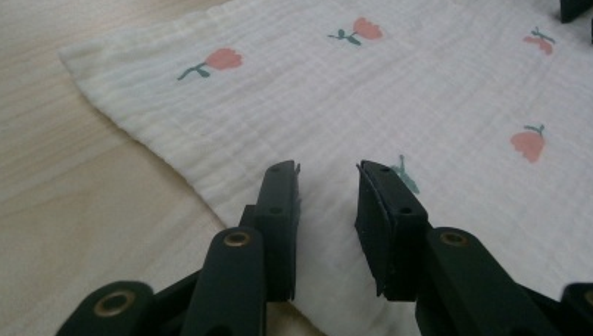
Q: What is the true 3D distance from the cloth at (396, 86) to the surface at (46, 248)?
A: ~15.2 centimeters
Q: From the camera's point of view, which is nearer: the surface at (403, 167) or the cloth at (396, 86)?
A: The surface at (403, 167)
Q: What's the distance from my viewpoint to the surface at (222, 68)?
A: ~14.5 centimeters
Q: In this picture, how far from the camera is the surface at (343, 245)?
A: ~9.3 centimeters
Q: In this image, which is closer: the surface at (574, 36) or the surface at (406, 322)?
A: The surface at (406, 322)
